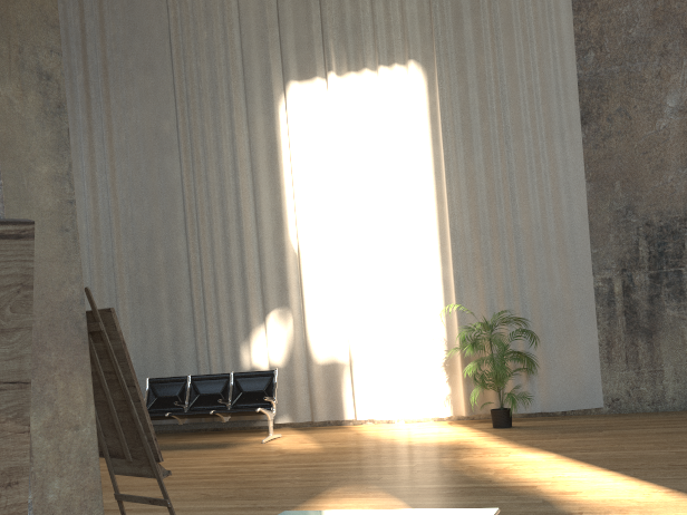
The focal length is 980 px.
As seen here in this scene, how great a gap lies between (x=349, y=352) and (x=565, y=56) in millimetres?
4362

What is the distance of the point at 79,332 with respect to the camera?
5.22 meters

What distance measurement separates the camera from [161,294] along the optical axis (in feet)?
43.5

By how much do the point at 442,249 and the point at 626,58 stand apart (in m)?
3.01

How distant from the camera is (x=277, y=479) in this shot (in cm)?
850

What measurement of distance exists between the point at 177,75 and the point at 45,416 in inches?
355

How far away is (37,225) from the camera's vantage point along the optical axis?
16.3 ft

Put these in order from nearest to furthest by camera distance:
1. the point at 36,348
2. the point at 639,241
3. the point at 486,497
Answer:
1. the point at 36,348
2. the point at 486,497
3. the point at 639,241

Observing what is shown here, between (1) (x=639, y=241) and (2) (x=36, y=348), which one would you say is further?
(1) (x=639, y=241)

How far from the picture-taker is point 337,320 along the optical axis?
12.4m

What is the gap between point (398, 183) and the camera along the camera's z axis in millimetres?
12268

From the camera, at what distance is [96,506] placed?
16.9 feet

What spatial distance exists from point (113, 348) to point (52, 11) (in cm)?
186

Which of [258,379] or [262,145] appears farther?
[262,145]

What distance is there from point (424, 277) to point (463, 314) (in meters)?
0.67

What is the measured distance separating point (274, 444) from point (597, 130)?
5.23 m

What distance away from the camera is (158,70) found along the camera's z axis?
43.8ft

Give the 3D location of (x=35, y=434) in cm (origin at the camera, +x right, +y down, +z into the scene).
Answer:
(-152, 87, 474)

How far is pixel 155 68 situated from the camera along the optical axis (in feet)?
43.9

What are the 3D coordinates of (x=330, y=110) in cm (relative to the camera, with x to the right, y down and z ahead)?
(-17, -182, 1252)

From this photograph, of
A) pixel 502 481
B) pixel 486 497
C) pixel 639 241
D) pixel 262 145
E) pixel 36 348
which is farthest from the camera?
pixel 262 145

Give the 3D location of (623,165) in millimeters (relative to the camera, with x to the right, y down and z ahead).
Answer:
(3236, -1045, 11598)
